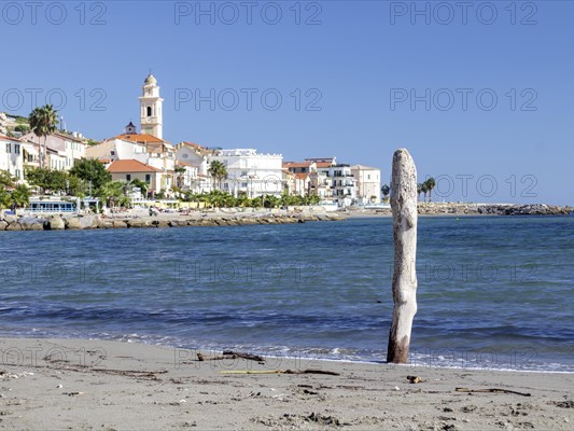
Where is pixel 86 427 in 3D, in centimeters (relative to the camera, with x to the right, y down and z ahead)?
(-172, 182, 620)

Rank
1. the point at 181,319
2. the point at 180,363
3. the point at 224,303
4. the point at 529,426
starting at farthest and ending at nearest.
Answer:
the point at 224,303
the point at 181,319
the point at 180,363
the point at 529,426

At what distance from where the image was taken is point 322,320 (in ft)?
53.0

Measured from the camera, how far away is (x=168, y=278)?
2716 cm

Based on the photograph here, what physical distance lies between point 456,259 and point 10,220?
162ft

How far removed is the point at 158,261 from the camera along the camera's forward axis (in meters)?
36.1

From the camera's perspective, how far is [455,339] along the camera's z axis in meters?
13.7

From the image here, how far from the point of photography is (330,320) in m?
16.2

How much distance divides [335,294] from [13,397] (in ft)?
48.6

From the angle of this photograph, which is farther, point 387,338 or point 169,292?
point 169,292

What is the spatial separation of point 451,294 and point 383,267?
411 inches

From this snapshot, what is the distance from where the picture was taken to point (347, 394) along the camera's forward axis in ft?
25.8

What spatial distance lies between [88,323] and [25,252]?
27.5 m

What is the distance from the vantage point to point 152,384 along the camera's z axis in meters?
8.49

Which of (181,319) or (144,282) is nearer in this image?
(181,319)

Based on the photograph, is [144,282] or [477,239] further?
[477,239]

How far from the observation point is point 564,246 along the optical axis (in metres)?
48.0

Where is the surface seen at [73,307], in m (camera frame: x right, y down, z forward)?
(-5.49, 2.37, 18.60)

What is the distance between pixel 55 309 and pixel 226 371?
964 centimetres

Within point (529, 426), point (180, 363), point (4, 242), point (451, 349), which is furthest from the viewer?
point (4, 242)

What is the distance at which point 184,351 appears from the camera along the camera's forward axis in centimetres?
1199

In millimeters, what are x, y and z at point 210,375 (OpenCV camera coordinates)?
(-1005, 2102, 9514)

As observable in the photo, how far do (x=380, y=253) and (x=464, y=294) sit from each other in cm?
2061
